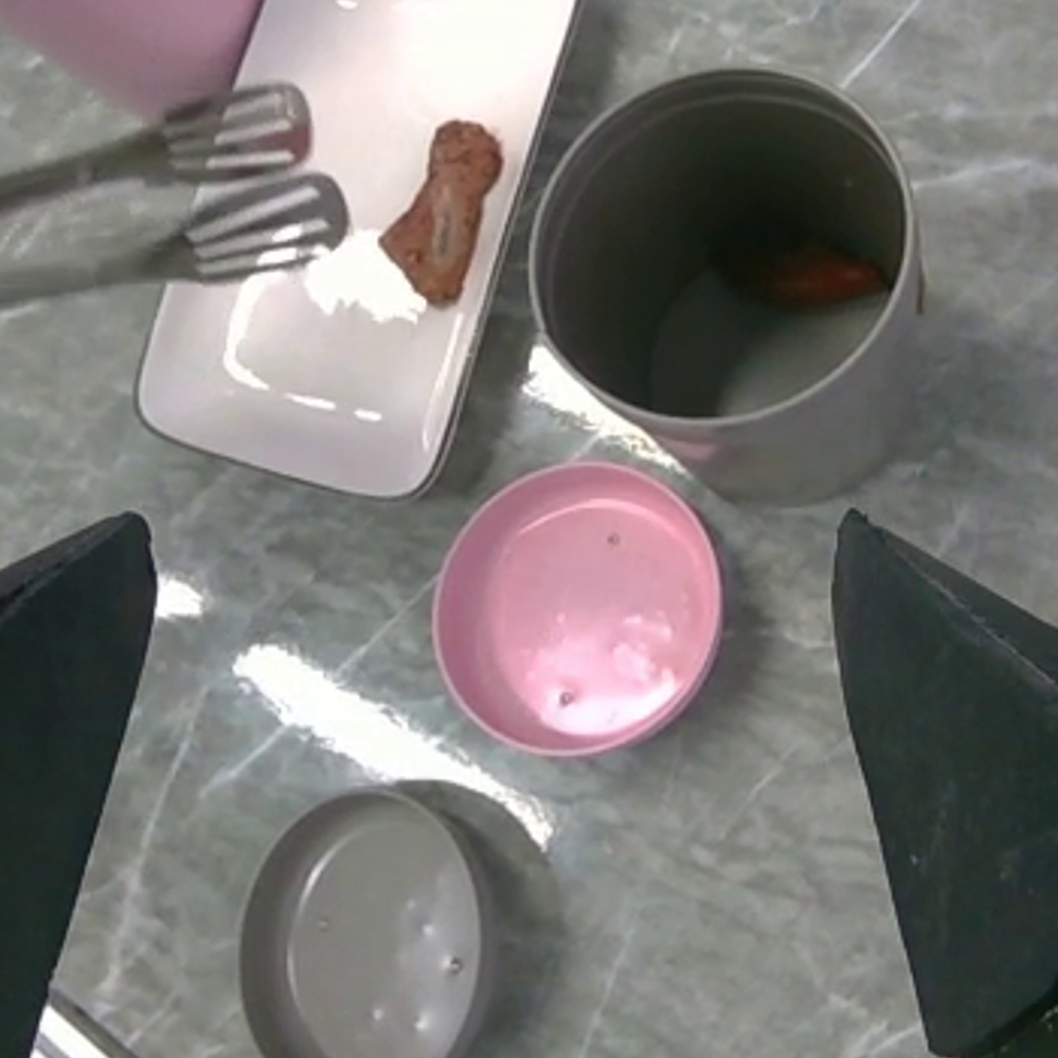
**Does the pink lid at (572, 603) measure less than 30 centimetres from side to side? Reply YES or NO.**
YES

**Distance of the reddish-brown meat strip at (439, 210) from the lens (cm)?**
50.4 centimetres

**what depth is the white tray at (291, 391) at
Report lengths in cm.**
51.5 centimetres

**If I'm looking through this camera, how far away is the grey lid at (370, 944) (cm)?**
46.3 centimetres

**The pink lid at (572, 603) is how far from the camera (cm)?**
46.5 centimetres

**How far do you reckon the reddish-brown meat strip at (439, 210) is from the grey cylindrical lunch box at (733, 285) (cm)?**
12.8 centimetres

